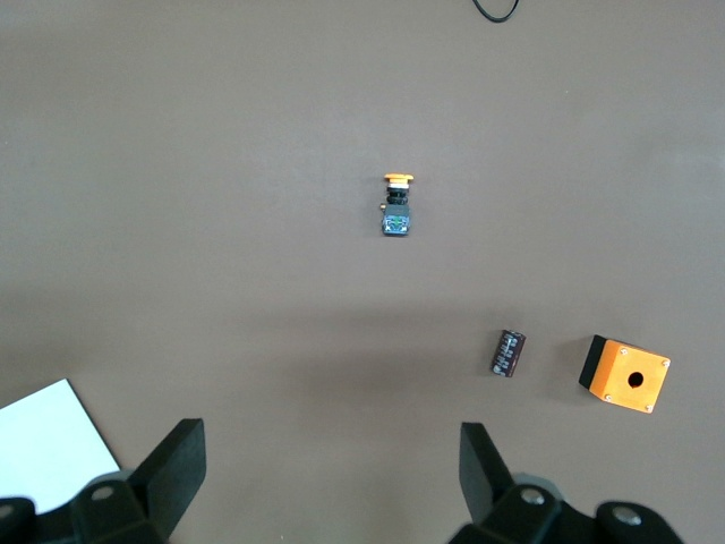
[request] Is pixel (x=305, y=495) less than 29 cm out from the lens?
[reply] no
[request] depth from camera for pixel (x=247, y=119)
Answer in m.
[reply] ~0.594 m
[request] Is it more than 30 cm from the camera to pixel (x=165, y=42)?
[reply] yes
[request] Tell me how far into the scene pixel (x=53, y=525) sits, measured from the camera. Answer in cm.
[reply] ~10.3 cm
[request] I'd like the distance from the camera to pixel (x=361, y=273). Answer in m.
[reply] ~0.620 m
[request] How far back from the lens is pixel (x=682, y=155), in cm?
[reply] ~60.5 cm
